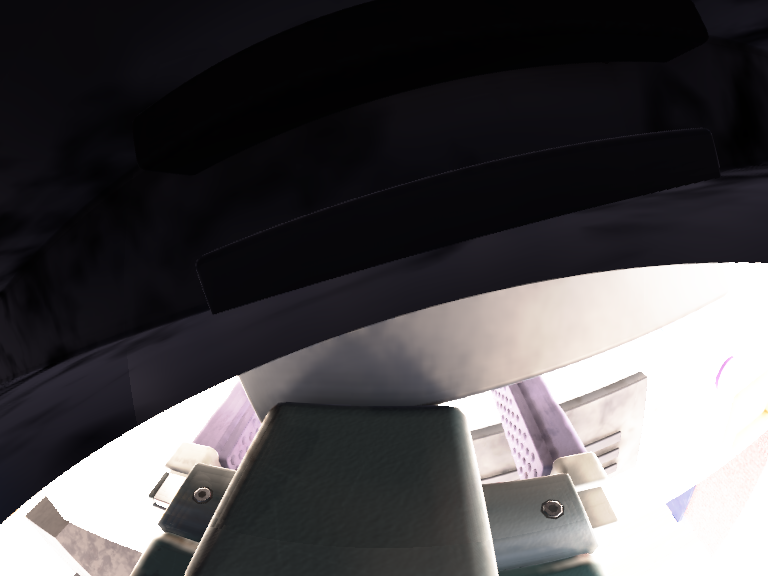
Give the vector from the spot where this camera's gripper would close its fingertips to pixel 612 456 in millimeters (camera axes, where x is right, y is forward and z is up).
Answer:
(290, 151, -196)

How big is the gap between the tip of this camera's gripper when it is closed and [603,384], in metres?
0.311

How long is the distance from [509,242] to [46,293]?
12.4 centimetres

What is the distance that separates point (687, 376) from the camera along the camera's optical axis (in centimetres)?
31.1

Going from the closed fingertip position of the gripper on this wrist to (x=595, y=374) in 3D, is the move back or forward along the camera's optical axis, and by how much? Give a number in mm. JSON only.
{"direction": "forward", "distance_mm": 151}

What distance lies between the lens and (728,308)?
284 millimetres

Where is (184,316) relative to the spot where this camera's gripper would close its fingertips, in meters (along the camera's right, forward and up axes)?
(-0.047, -0.106, 0.016)

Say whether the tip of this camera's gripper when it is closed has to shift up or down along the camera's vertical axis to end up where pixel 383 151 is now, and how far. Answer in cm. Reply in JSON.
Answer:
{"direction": "up", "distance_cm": 4.5}

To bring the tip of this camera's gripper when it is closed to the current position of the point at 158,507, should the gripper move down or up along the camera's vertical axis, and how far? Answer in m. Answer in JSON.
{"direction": "down", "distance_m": 0.031}

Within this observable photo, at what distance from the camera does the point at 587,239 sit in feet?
0.079

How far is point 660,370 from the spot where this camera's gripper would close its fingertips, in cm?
38.8

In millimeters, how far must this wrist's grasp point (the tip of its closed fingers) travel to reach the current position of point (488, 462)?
270

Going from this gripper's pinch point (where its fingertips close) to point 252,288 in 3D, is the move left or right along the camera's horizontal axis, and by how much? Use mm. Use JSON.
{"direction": "left", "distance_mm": 26}

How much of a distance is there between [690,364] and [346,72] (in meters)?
0.521

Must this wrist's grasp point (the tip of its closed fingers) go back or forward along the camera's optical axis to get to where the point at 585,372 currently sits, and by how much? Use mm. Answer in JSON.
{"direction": "forward", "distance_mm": 152}

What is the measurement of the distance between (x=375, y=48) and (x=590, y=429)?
42.4 cm

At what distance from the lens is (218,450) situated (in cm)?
7.5

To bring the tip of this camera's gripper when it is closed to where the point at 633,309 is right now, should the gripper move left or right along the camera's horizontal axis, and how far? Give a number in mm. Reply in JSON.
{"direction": "right", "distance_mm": 37}

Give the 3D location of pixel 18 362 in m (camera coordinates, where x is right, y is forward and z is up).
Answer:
(-0.157, 0.076, -0.032)

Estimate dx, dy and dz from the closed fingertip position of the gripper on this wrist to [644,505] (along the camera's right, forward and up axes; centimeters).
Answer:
(45.9, 20.1, -36.6)
